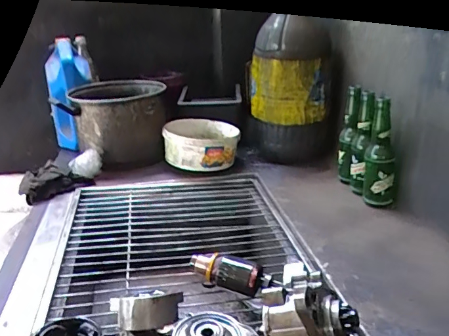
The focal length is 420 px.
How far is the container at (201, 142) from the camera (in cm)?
111.3
